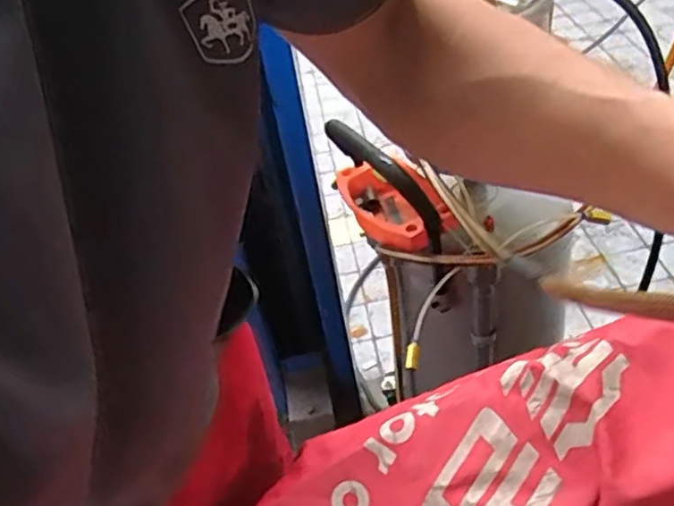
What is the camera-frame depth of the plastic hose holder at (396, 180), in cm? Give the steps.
Edge pixels: (327, 121), (440, 245)
Physical size parallel to the image plane ≈ 28.6 cm
Apparent size = √((440 - 327)² + (245 - 121)²) = 168 px
Focal length ≈ 670 px
Distance = focal length · physical size / apparent size = 670 · 28.6 / 168 = 114.1 cm
